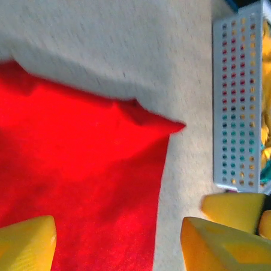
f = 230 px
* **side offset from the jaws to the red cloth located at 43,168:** left by 5.6 centimetres
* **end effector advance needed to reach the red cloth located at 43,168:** 8.0 centimetres
